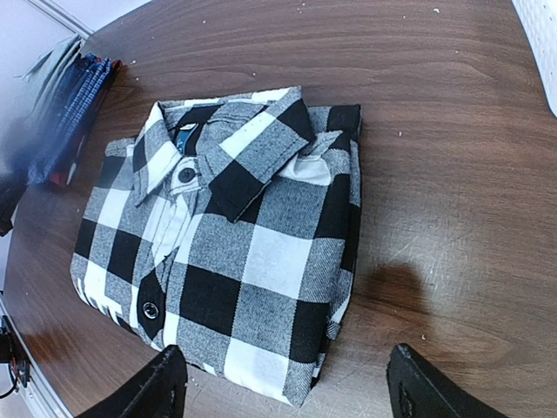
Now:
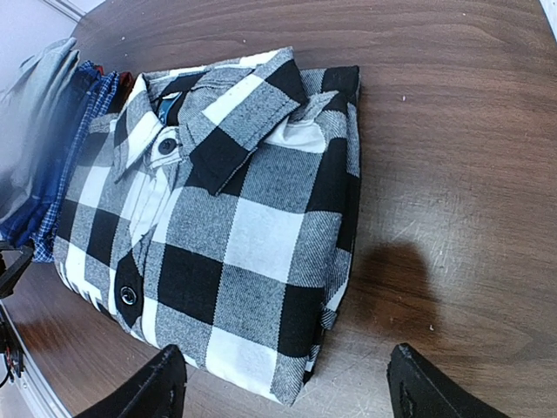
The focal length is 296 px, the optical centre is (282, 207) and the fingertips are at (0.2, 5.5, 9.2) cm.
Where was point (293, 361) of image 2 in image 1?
[303, 366]
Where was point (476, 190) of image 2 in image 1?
[463, 216]
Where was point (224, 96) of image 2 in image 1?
[240, 131]
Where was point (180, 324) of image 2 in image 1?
[200, 336]
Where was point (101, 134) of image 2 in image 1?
[118, 158]
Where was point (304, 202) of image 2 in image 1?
[312, 229]
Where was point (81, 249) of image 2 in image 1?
[101, 267]
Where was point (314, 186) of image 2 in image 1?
[321, 216]
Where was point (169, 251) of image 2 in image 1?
[191, 271]
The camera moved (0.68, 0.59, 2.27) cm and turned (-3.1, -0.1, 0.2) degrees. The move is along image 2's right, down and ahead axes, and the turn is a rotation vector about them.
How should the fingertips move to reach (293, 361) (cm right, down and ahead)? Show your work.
In image 1: (303, 366)
Lens distortion: too large to triangulate
Depth ≈ 12.9 cm
Right of the camera ≈ 0.5 cm
Down from the camera ≈ 7.4 cm
Offset = (right, down, depth) - fingertips = (0.5, 7.4, 12.9) - (0.2, 5.5, 9.2) = (0.3, 1.9, 3.7) cm
Between the fingers? no
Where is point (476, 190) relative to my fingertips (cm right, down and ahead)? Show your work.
In image 1: (463, 216)
Lens distortion: too large to triangulate
Depth ≈ 13.7 cm
Right of the camera ≈ 10.5 cm
Down from the camera ≈ -0.9 cm
Offset = (right, down, depth) - fingertips = (10.5, -0.9, 13.7) - (0.2, 5.5, 9.2) = (10.3, -6.4, 4.5) cm
Between the fingers? no
